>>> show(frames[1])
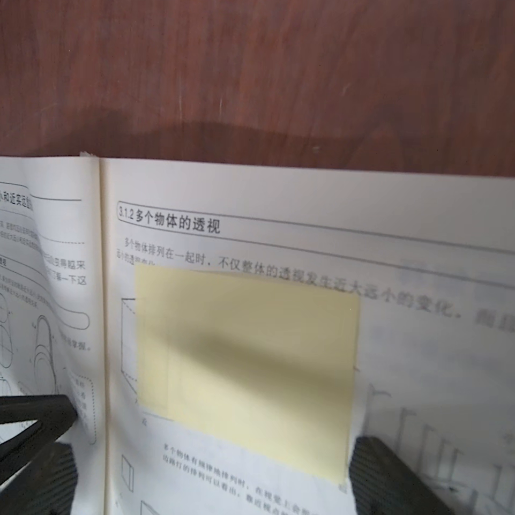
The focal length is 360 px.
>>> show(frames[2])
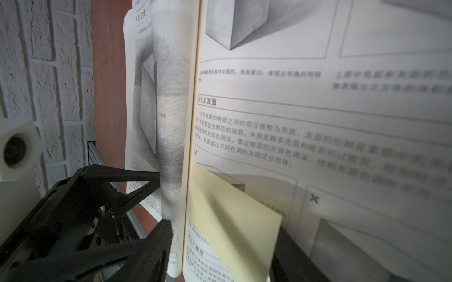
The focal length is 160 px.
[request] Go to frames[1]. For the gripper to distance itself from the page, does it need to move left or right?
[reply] right
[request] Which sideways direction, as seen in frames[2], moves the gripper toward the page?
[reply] right
